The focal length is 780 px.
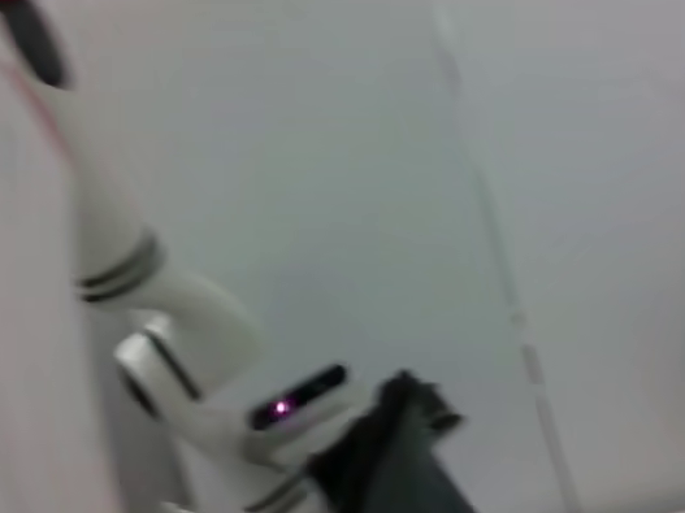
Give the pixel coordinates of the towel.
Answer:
[407,512]

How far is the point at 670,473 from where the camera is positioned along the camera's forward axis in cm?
81.8

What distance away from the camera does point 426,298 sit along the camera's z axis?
0.812 m

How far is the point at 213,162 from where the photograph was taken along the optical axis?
0.799 meters

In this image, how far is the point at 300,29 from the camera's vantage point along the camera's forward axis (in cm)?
79.2

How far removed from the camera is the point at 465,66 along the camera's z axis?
80.1 cm

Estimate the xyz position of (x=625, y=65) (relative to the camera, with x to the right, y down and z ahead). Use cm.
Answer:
(29.0, -19.5, 81.3)

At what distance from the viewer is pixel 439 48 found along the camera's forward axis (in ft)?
2.621

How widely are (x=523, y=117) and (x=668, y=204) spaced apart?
17.8cm

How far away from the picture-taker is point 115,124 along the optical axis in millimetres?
793

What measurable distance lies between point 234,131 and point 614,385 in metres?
0.471

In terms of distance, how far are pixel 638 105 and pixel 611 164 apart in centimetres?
6.6

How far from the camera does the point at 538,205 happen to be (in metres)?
0.811

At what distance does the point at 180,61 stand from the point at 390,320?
334mm

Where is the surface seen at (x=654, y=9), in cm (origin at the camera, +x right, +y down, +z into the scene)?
(31.8, -25.2, 81.2)
